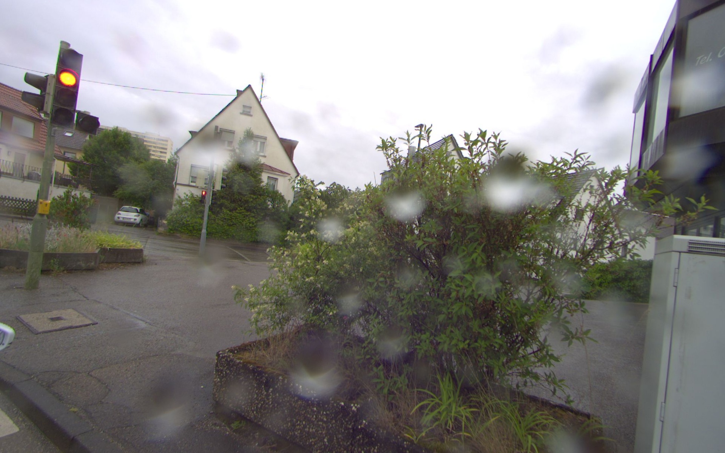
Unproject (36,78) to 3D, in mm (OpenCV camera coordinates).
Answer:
(-4651, -2163, 5297)

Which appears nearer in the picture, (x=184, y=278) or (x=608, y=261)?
(x=608, y=261)

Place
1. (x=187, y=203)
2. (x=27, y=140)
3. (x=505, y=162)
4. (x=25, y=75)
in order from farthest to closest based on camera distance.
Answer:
1. (x=27, y=140)
2. (x=187, y=203)
3. (x=25, y=75)
4. (x=505, y=162)

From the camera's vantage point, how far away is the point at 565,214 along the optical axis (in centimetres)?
255

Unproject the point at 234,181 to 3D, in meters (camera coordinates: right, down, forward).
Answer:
(-8.46, -3.45, 24.36)

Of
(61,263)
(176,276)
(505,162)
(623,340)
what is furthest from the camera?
(176,276)

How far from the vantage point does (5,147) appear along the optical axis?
2594 centimetres

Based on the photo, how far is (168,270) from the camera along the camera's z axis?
27.9 ft

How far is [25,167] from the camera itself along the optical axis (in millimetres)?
27481

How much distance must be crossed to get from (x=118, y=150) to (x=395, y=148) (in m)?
42.9

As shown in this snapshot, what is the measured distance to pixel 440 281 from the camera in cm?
243

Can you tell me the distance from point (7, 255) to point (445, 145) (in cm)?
765

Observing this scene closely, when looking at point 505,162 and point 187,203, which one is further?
point 187,203

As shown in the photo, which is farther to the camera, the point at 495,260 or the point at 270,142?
the point at 270,142

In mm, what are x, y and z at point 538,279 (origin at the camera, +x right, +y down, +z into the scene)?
(1085, 255, 2316)

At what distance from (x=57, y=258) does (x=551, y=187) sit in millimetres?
7837

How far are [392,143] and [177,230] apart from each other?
78.9 feet

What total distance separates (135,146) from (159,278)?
1470 inches

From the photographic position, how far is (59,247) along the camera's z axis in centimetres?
678

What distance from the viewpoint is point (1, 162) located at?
2585cm

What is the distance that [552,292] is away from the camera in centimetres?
218

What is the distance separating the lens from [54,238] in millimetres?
7089

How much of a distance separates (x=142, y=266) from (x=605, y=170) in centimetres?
909
